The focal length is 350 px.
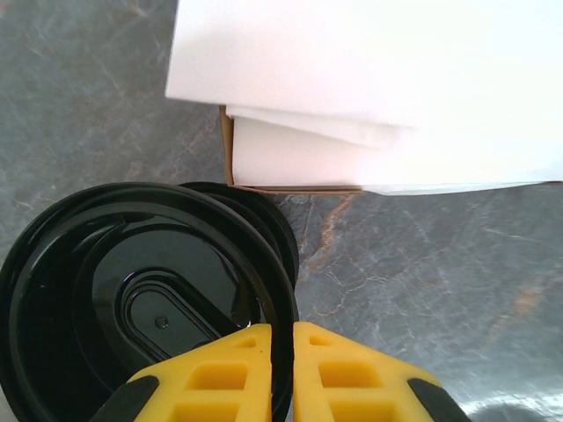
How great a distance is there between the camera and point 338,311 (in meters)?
0.21

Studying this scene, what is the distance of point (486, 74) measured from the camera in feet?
0.44

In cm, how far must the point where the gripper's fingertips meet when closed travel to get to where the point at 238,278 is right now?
2.5

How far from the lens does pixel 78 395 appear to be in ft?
0.37

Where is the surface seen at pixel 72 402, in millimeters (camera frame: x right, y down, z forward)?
(-65, 61, 109)

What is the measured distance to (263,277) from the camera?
0.309 ft

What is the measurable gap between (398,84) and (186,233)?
0.335 feet

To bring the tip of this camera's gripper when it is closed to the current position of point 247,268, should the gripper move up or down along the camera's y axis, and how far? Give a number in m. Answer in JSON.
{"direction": "up", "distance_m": 0.020}

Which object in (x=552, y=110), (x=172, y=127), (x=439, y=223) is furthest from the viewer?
(x=172, y=127)

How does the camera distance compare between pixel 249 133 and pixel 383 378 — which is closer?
pixel 383 378

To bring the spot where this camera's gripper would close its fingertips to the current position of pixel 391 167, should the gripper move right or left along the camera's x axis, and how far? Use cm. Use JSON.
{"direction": "right", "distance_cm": 4.8}

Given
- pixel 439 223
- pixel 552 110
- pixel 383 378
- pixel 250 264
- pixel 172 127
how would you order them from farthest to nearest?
pixel 172 127 → pixel 439 223 → pixel 552 110 → pixel 250 264 → pixel 383 378

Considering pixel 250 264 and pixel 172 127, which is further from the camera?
pixel 172 127

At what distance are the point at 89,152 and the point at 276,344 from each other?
213 mm

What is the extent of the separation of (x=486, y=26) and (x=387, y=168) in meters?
0.06

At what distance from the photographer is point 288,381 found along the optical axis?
0.305 feet

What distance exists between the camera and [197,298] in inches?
4.54

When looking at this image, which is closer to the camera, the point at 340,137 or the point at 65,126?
the point at 340,137

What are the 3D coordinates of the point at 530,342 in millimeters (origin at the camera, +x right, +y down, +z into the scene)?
(139, 72, 188)

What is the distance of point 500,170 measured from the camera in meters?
0.14

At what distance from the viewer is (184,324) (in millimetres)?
117

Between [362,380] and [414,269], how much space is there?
0.14 meters

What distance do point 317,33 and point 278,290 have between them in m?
0.11

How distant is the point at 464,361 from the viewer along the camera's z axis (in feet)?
0.64

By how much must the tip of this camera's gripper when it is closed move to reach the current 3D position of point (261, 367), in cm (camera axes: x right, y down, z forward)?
(-0.4, -0.4, -2.6)

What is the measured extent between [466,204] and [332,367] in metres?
0.16

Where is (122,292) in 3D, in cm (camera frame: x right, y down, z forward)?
(-5.4, 2.8, 11.9)
